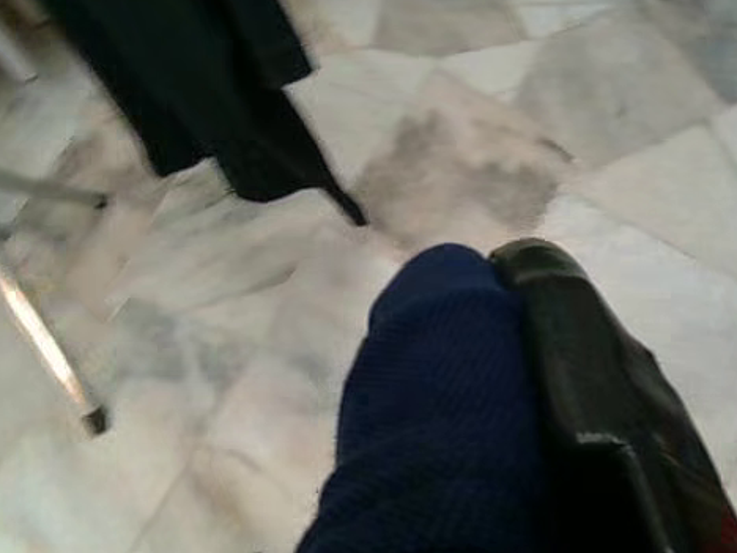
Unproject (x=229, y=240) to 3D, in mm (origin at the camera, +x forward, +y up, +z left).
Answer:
(1066, 58, 226)

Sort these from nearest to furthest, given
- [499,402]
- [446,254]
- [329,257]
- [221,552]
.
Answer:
1. [499,402]
2. [446,254]
3. [221,552]
4. [329,257]

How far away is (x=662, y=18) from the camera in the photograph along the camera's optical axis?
3.548 feet

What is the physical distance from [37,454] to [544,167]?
2.795 ft

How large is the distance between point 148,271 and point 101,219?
19.1 centimetres

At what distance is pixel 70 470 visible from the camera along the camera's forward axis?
89.6 centimetres

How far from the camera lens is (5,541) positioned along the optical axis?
0.86 m

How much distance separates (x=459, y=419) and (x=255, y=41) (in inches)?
20.82

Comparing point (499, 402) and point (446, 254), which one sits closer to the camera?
point (499, 402)

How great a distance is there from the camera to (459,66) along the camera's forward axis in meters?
1.16

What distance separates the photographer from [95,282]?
1.10 meters

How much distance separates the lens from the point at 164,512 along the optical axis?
81.8 centimetres

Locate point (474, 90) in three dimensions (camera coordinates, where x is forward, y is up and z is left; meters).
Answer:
(1.111, 0.322, -0.187)

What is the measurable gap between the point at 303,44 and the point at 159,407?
1.888ft

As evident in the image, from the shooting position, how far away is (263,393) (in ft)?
2.87

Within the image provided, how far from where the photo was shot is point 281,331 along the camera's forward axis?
927 millimetres

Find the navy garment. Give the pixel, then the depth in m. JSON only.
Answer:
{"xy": [435, 429], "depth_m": 0.060}

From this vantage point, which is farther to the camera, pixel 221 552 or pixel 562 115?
pixel 562 115
